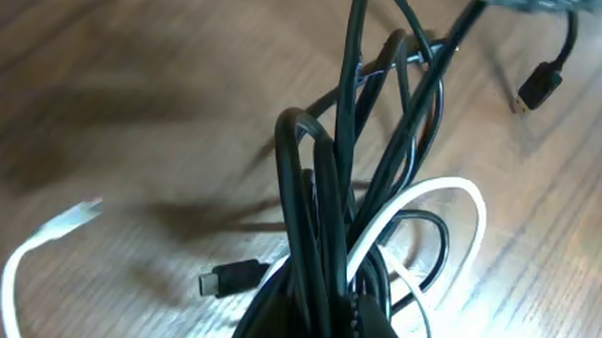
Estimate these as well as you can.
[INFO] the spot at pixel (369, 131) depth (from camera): 9.4 inches.
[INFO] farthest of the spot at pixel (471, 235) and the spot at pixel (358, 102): The spot at pixel (471, 235).
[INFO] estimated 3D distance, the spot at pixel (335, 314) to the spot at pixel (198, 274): 5.6 inches.
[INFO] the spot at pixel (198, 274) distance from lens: 8.4 inches.
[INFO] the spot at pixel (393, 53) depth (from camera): 9.2 inches.
